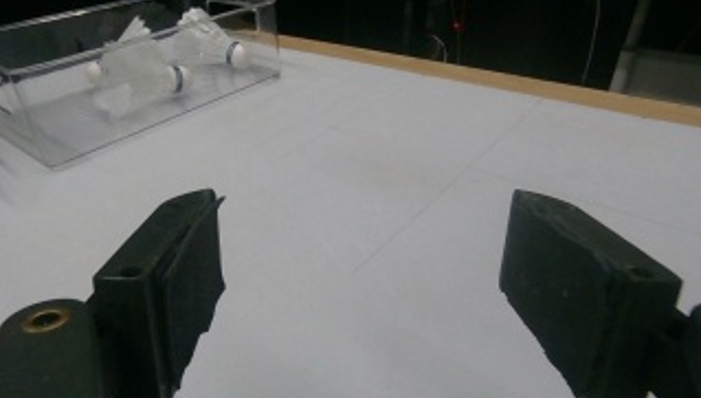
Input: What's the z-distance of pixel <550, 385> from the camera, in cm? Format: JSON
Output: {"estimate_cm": 18.9}
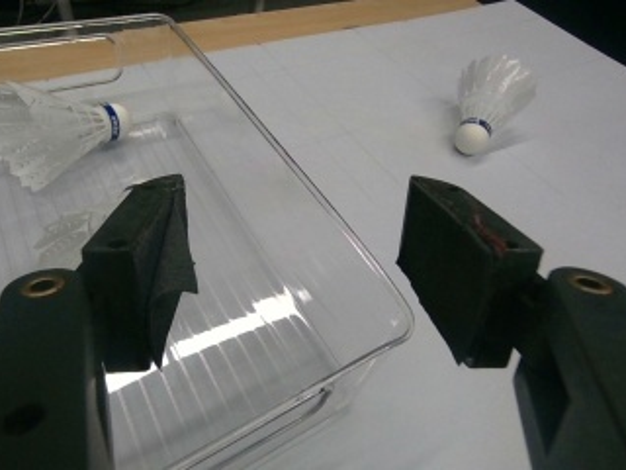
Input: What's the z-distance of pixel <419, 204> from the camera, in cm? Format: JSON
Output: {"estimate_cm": 10.4}
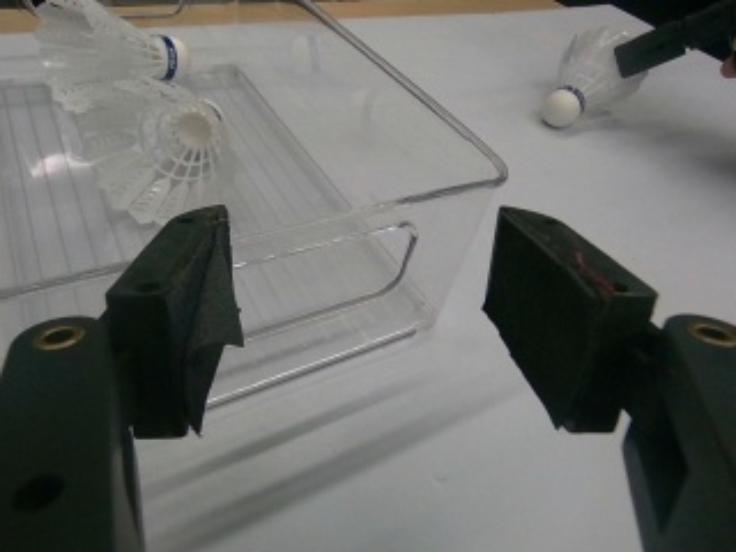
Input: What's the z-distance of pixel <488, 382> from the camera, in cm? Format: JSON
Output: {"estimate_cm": 20.0}
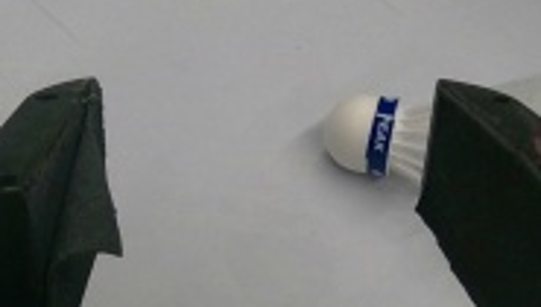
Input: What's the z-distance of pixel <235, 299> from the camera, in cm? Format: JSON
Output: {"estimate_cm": 17.9}
